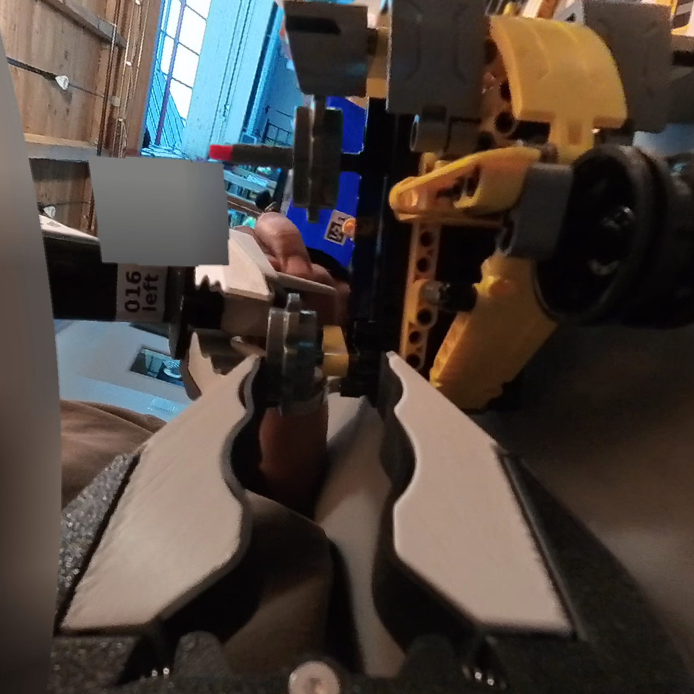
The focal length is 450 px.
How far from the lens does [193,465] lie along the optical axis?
0.086 m

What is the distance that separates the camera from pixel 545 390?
0.167 m

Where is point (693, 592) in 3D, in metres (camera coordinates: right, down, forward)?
(0.075, 0.054, 0.096)

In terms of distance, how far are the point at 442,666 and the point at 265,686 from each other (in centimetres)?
2.2

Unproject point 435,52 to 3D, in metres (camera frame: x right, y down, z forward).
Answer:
(0.021, -0.070, 0.122)

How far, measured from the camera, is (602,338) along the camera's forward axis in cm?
15.1

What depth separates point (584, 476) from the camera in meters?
0.135

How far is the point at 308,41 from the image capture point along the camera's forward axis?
13.3 centimetres

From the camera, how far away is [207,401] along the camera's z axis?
108mm

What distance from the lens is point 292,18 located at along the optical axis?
5.19 inches

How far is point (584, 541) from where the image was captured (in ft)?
0.240

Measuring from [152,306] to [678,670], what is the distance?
282 mm

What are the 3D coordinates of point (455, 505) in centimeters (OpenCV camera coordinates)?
(1.9, 2.9, 7.9)

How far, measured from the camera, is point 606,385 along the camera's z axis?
141 millimetres
